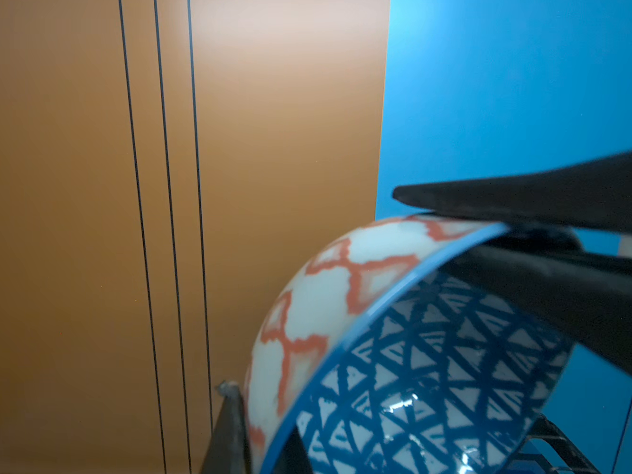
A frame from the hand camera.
In terms of distance to the camera, between the spot at (293, 442) and the spot at (127, 168) the larger belongs to the spot at (127, 168).
As the crow flies, the spot at (553, 12) to the spot at (293, 442) is 43.4 cm.
Going straight from the spot at (127, 168) to the spot at (71, 386) covers 30.7 cm.
Measured from the camera, the spot at (560, 361) is 12.8 cm away.
